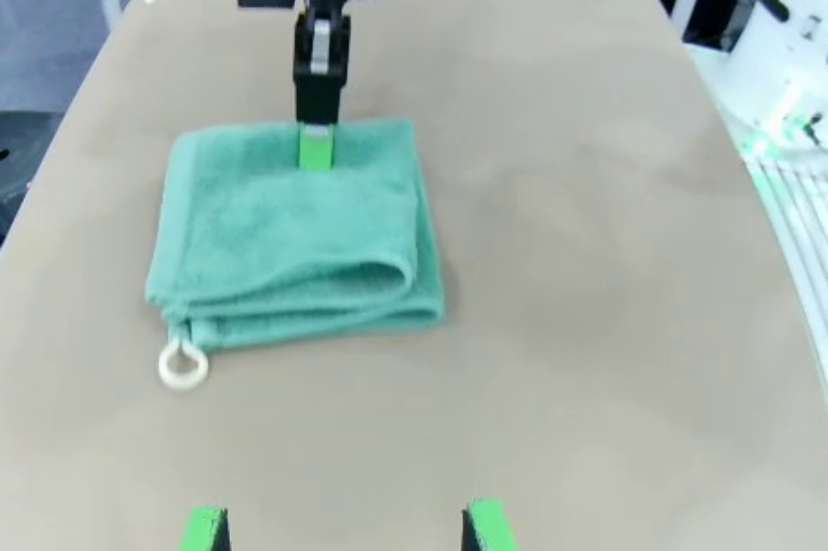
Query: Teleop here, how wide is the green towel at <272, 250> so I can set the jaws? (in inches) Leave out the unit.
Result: 7
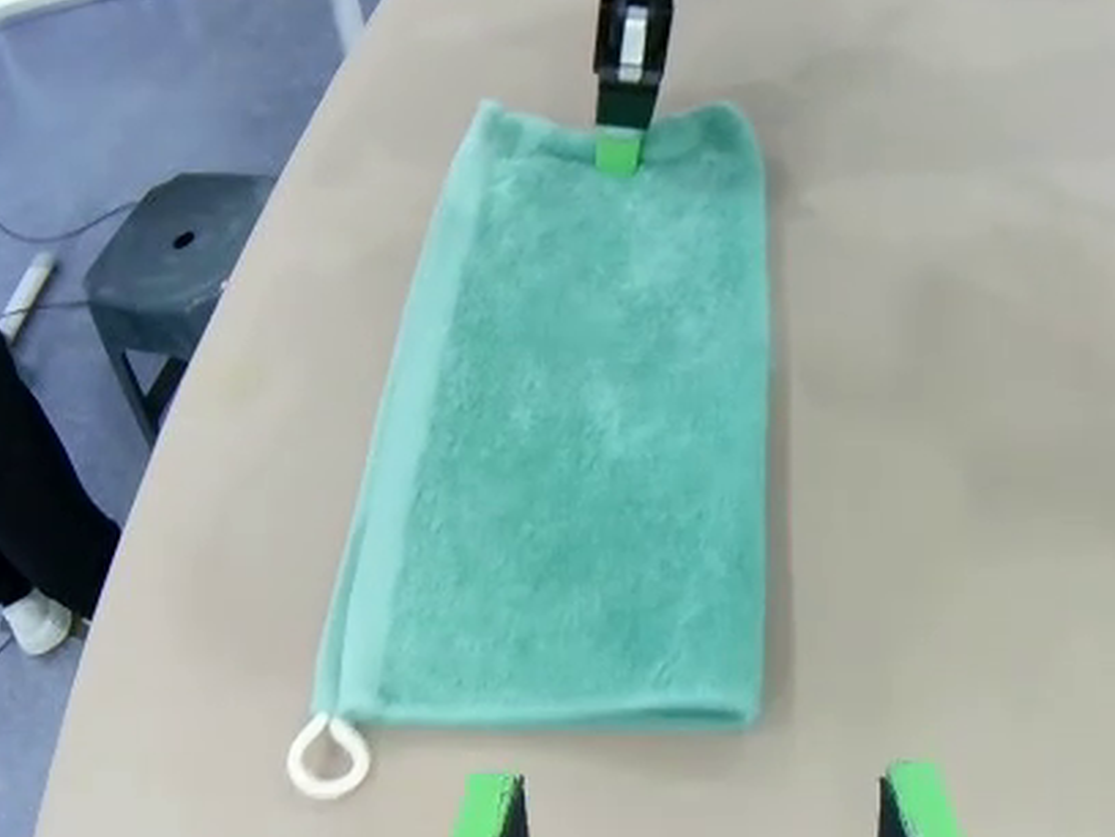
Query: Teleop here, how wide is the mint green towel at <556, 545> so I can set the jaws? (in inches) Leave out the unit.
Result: 7
